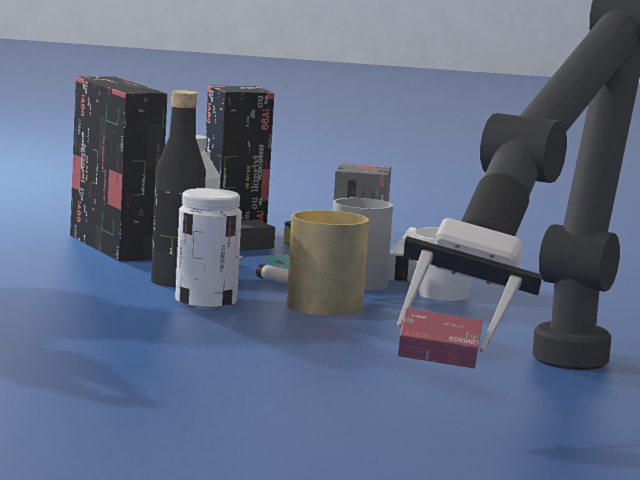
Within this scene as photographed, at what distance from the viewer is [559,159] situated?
6.296 ft

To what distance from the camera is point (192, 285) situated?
217.8cm

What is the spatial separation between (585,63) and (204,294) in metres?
0.513

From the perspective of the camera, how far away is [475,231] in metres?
1.799

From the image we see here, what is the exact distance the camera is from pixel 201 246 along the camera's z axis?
2166 mm

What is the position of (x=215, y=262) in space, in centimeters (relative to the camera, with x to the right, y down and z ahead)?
(-11.8, 2.5, 217.1)

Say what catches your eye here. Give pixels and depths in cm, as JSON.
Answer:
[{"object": "box", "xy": [116, 165], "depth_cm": 240.6}]

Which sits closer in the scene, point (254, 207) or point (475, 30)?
point (254, 207)

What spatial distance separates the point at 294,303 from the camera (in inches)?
87.04

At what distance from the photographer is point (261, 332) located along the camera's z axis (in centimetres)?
209.9

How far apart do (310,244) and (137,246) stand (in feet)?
1.059

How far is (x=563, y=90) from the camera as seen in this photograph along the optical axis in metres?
1.948

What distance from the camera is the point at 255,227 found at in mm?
2532

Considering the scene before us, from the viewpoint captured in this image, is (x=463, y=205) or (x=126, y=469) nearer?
(x=126, y=469)

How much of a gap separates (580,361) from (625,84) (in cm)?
29.8

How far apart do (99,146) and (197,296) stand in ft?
1.180

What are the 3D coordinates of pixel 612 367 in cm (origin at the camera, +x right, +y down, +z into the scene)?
(31.1, 13.6, 204.2)

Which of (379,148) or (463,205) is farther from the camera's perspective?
(379,148)
